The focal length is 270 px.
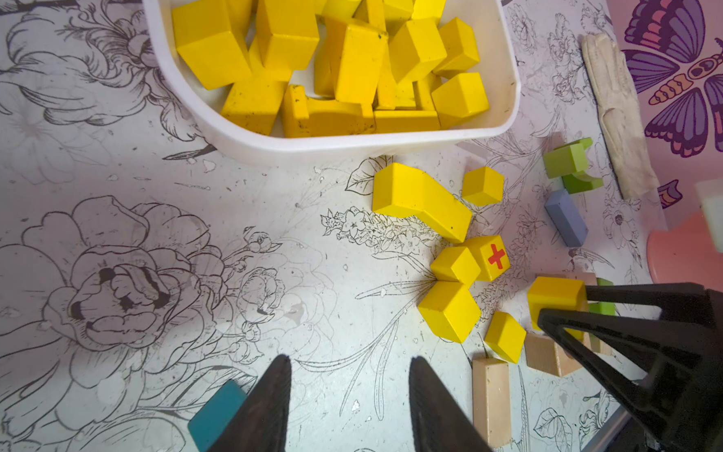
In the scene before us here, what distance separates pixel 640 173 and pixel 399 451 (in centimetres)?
54.0

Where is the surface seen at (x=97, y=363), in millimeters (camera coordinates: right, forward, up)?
(-132, 135, -65)

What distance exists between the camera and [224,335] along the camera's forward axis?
16.3 centimetres

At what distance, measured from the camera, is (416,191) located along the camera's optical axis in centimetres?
20.5

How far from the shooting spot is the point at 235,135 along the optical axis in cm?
11.4

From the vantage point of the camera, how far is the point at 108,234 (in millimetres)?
142

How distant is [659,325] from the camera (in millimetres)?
164

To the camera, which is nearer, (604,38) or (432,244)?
(432,244)

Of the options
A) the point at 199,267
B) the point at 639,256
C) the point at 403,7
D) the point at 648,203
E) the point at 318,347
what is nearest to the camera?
the point at 199,267

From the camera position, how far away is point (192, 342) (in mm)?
155

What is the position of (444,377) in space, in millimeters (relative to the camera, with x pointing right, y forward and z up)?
(68, 235, -118)

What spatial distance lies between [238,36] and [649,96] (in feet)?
2.370

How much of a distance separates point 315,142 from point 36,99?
5.80 inches

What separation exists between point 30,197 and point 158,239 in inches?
2.25

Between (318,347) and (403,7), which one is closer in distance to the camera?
(318,347)

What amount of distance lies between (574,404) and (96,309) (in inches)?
16.98

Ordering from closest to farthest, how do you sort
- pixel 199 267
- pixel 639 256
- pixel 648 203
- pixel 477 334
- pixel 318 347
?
pixel 199 267 < pixel 318 347 < pixel 477 334 < pixel 639 256 < pixel 648 203

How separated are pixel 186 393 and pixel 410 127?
212 mm

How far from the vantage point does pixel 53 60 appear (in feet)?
0.452

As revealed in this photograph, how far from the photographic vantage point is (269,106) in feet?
0.563

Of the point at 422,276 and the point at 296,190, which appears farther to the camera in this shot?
the point at 422,276

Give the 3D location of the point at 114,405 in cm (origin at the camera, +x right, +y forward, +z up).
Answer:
(-12.5, 13.6, -8.5)

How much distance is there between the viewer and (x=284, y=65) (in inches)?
6.76
